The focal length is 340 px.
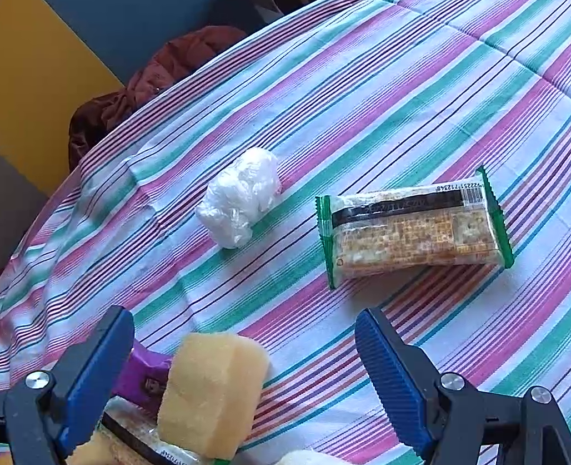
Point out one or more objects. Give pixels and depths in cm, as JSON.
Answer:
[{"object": "crumpled white plastic bag", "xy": [240, 203], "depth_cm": 22.6}, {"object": "purple packet", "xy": [146, 376], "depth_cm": 19.4}, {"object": "cracker pack", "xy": [163, 462], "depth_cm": 16.7}, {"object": "yellow sponge", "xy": [210, 390], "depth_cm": 14.6}]

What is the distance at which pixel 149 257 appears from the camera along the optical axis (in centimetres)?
27.8

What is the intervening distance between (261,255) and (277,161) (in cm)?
6.8

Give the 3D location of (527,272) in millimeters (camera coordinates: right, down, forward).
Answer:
(139, 24, 158)

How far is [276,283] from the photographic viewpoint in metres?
0.221

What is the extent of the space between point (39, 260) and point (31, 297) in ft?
0.157

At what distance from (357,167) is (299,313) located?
109 mm

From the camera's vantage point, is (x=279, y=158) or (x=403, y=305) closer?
(x=403, y=305)

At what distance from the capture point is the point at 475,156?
0.201 metres

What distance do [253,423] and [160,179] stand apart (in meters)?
0.237

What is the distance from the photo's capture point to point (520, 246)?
0.166 m

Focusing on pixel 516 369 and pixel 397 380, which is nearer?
pixel 397 380

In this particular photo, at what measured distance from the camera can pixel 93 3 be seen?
0.557 metres

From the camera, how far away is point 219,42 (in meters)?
0.582

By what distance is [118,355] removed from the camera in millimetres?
94

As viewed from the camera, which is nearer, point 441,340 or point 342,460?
point 342,460

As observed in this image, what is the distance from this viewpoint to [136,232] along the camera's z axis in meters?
0.299

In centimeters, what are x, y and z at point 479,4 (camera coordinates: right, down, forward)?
(21.4, -23.1, 25.6)
